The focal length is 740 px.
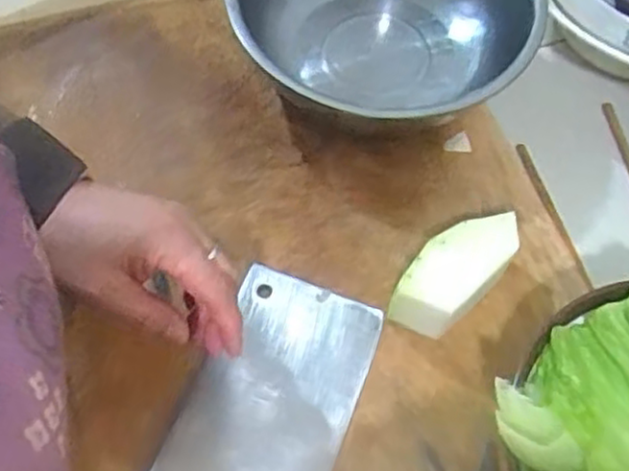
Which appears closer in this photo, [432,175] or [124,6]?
[432,175]

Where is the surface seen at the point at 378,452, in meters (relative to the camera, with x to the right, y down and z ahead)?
(0.041, 0.138, 0.476)

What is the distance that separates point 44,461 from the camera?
23.2 cm

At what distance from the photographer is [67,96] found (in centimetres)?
57.6

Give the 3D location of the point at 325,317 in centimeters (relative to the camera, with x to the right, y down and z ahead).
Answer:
(0.7, 5.7, 51.2)

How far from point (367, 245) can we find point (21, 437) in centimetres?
33.4

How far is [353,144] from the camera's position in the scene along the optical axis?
57.1cm

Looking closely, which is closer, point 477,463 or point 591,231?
point 477,463

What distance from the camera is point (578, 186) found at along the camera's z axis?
31.17 inches

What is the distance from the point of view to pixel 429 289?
0.465 m

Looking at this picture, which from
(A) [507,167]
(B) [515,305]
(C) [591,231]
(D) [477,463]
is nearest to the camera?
(D) [477,463]

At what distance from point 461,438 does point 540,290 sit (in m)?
0.125

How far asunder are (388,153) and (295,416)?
212 mm

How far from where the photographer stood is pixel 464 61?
602mm

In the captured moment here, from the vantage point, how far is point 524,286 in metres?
0.534

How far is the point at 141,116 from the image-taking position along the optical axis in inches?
22.78

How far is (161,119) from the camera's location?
0.579 meters

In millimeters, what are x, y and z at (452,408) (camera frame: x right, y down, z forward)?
(91, 113, 489)

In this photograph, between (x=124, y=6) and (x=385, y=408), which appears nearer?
(x=385, y=408)

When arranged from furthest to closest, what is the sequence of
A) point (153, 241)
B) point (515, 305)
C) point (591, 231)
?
point (591, 231) → point (515, 305) → point (153, 241)

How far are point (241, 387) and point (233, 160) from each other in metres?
0.178

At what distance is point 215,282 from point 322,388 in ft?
0.423

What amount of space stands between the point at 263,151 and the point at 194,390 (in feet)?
0.623
